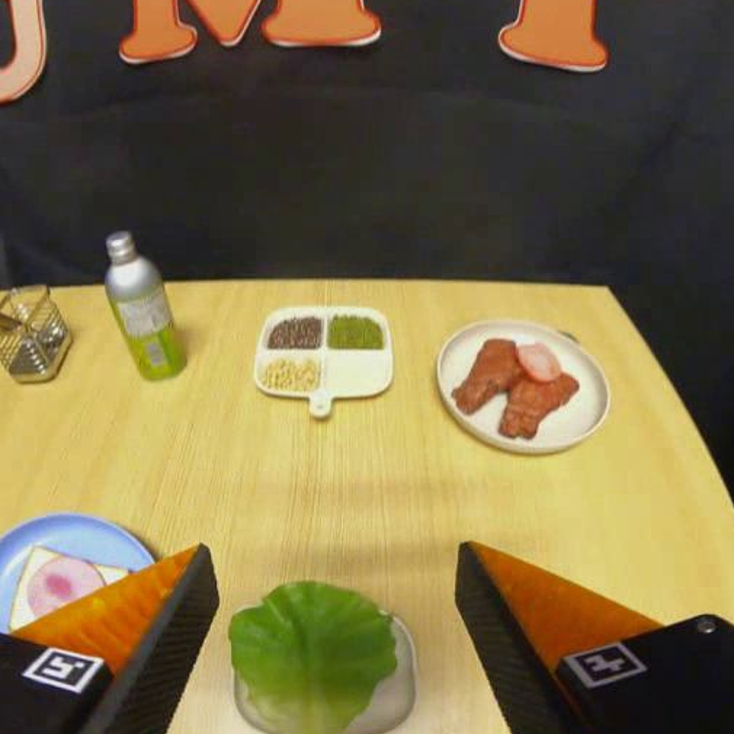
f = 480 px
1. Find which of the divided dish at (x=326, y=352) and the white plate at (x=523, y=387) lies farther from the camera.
divided dish
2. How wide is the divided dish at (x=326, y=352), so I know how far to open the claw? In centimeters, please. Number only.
16.4
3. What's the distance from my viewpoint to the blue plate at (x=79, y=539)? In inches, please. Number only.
14.0
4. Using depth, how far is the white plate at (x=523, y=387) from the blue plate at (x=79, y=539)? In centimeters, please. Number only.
47.5
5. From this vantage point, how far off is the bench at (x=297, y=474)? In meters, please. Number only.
0.439
